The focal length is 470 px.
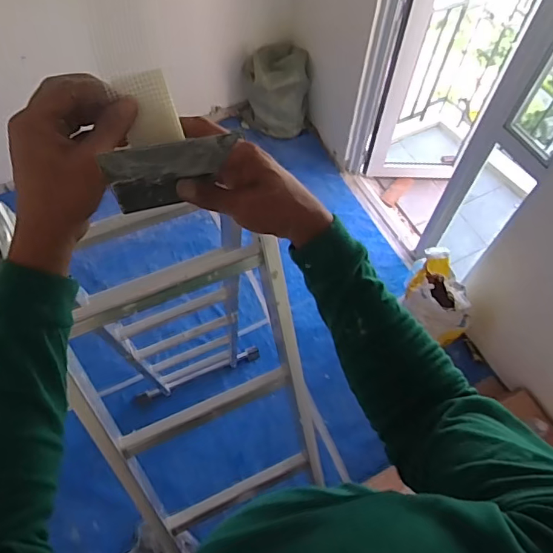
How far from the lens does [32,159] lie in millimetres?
347

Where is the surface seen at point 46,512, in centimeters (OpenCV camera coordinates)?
(-17.9, 18.3, 38.4)

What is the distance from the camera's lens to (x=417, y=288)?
6.787 ft

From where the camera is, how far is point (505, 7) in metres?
2.351

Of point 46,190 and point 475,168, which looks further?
point 475,168

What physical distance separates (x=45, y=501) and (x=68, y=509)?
1840mm

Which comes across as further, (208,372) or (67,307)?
(208,372)

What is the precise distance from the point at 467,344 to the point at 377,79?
135.1cm

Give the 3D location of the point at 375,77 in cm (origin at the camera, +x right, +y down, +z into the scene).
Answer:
(48.5, -97.6, 227.1)

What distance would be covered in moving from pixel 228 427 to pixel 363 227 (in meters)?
1.252

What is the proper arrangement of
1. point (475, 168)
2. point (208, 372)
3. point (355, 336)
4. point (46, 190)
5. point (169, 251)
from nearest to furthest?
point (46, 190) → point (355, 336) → point (475, 168) → point (208, 372) → point (169, 251)

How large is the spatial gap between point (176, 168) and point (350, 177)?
8.400 ft

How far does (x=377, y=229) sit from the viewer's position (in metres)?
2.571

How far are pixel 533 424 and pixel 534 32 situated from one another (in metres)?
1.328

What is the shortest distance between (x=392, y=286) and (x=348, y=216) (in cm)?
48.0

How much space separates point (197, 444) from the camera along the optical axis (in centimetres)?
205.2

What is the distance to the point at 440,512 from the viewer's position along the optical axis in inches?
12.04

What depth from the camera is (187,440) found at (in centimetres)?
204.3

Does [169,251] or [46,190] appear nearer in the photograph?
[46,190]

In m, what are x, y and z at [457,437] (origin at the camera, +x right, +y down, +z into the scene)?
(0.145, 0.128, 0.389)

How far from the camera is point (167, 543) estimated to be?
95.2cm

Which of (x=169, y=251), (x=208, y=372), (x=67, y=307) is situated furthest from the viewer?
(x=169, y=251)

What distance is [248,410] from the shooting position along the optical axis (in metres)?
2.048
